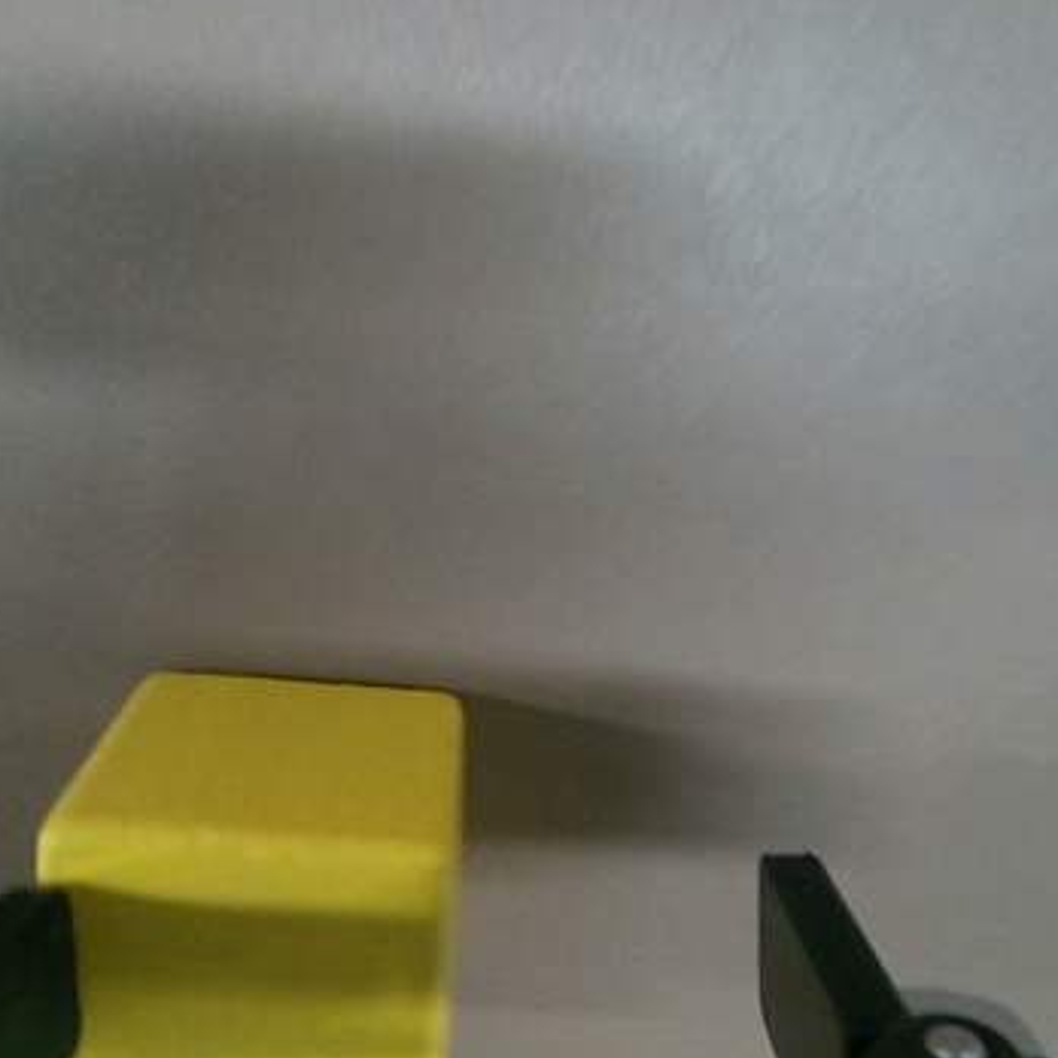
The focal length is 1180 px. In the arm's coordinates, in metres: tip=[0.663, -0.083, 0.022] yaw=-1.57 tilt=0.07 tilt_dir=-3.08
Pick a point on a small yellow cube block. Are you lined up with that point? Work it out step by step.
Small yellow cube block: at (253, 919)
Spot straight below the gripper: (416, 889)
Offset right in the picture ≈ -0.018 m
Offset up in the picture ≈ 0.011 m, after correcting for the viewing angle (in raw pixels, the point is below the landing spot)
Picture right, in the arm's axes = (cos(yaw), sin(yaw)) = (cos(-1.57), sin(-1.57)) = (0.001, -1.000)
Picture up, in the arm's axes = (-sin(yaw), cos(yaw)) = (1.000, 0.001)
Move = offset right × picture right + offset up × picture up = -0.018 × (0.001, -1.000) + 0.011 × (1.000, 0.001) = (0.011, 0.018) m
Goal = tip + move = (0.663, -0.083) + (0.011, 0.018) = (0.674, -0.065) m
Distance to move = √(0.011² + 0.018²) = 0.021 m
Lined up (within 0.02 m)? 0.021 ≥ 0.02, so no
